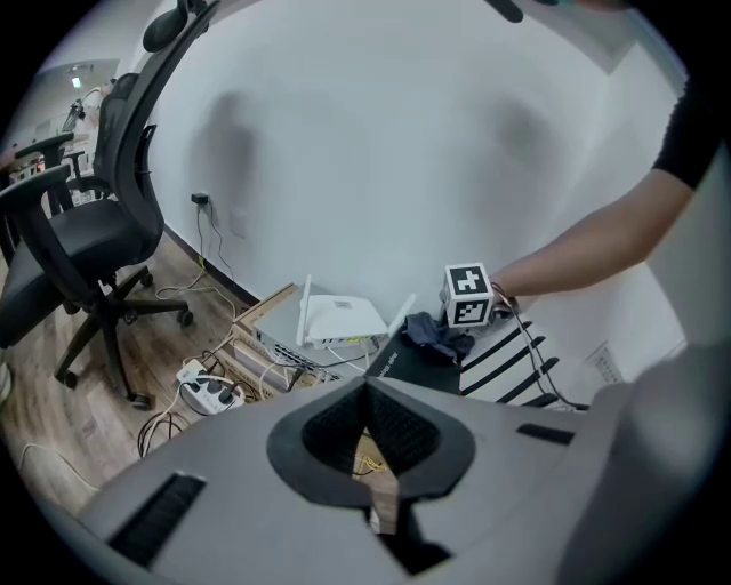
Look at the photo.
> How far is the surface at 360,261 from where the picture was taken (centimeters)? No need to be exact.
47cm
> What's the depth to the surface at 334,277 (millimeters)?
517mm
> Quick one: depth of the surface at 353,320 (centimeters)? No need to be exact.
36cm
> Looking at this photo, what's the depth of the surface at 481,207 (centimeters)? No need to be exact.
32cm
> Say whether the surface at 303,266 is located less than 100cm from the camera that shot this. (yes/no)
yes
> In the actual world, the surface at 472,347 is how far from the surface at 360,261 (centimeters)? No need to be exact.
37cm
